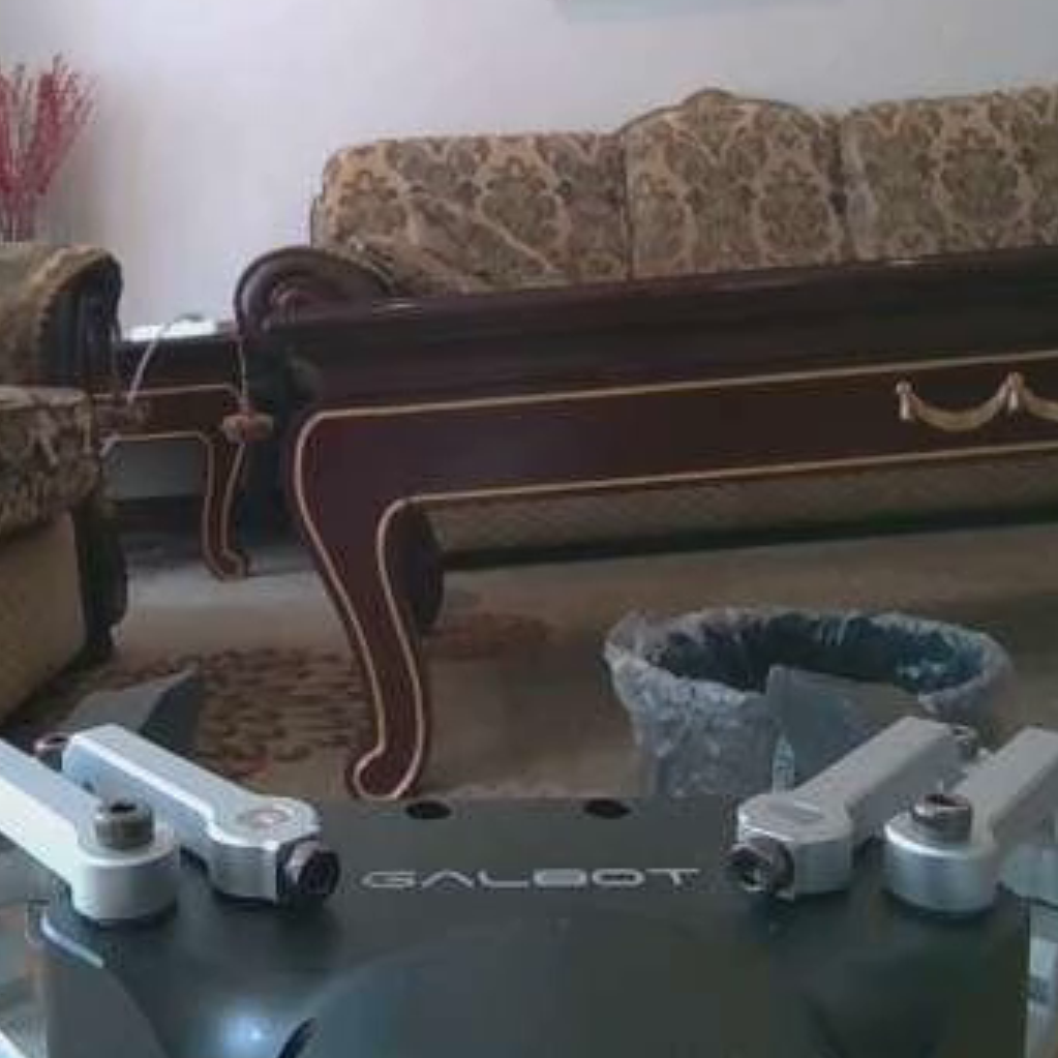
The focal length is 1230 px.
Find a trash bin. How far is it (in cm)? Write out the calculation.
Pixel: (727, 724)
Edges: (622, 702), (997, 702)
Span in the image = 997 - 622 = 375 px
True span ≈ 20.5 cm
Depth = focal length × true span / span in the image = 1230 × 20.5 / 375 = 67.2 cm
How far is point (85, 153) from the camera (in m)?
3.303
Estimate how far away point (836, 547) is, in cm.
237.2
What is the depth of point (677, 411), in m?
1.228
